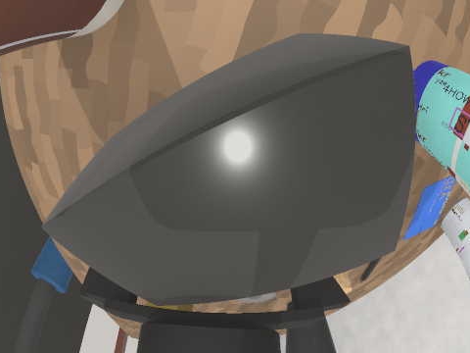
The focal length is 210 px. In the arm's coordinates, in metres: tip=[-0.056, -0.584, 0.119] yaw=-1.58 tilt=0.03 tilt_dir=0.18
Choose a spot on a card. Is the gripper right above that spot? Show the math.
Card: pixel (430, 206)
Spot straight below the gripper: (218, 202)
Offset right in the image: about 0.212 m
Offset up in the image: about -0.015 m
Image right, in the arm's axes = (cos(yaw), sin(yaw)) = (cos(-1.58), sin(-1.58)) = (-0.009, -1.000)
Image up, in the arm's axes = (-sin(yaw), cos(yaw)) = (1.000, -0.009)
Move = offset right * image right + offset up * image up = 0.212 * (-0.009, -1.000) + (-0.015) * (1.000, -0.009) = (-0.017, -0.212) m
Target = tip + move = (-0.056, -0.584) + (-0.017, -0.212) = (-0.073, -0.796) m
Length of the move = sqrt((-0.017)^2 + (-0.212)^2) = 0.213 m
Lined up (within 0.02 m)? 0.213 >= 0.02, so no
